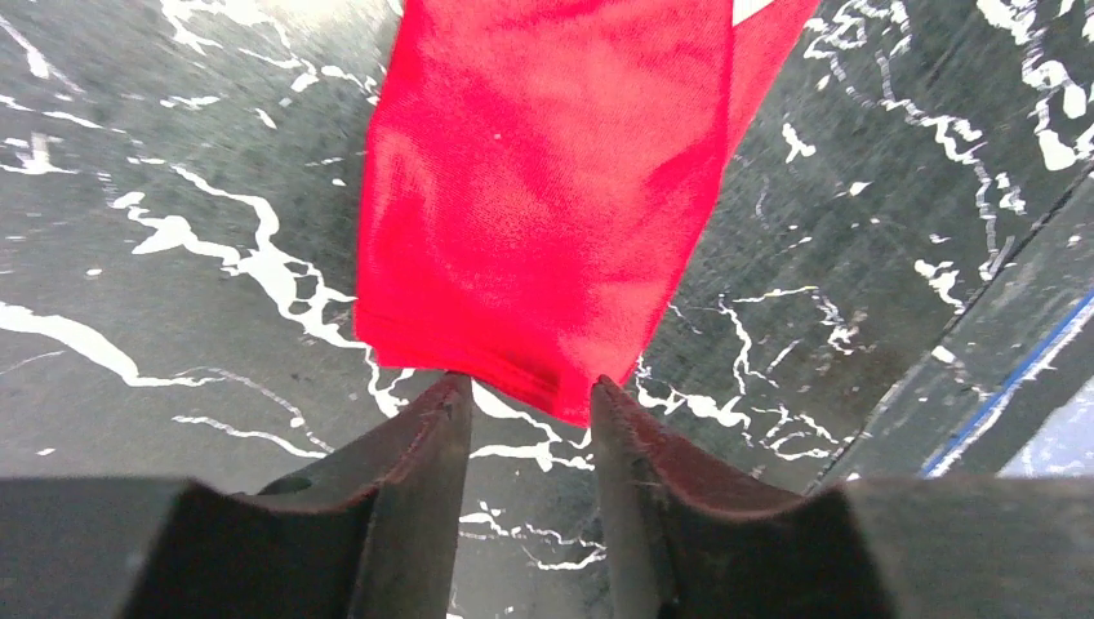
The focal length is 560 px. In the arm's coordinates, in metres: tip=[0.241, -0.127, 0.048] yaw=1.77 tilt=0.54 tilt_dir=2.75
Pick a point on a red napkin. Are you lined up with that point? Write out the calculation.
Red napkin: at (556, 134)
Where the gripper would land: (512, 355)
Gap right in the image ~ 0.011 m
Gap up in the image ~ 0.061 m
Image right, in the arm's axes = (cos(yaw), sin(yaw)) = (cos(1.77), sin(1.77)) = (-0.198, 0.980)
Image up, in the arm's axes = (-sin(yaw), cos(yaw)) = (-0.980, -0.198)
Move = gap right * image right + gap up * image up = 0.011 * (-0.198, 0.980) + 0.061 * (-0.980, -0.198) = (-0.062, -0.001) m
Target = tip + move = (0.241, -0.127) + (-0.062, -0.001) = (0.179, -0.128) m
Length of the move = sqrt((-0.062)**2 + (-0.001)**2) = 0.062 m
Lined up (within 0.02 m)? 0.062 >= 0.02, so no
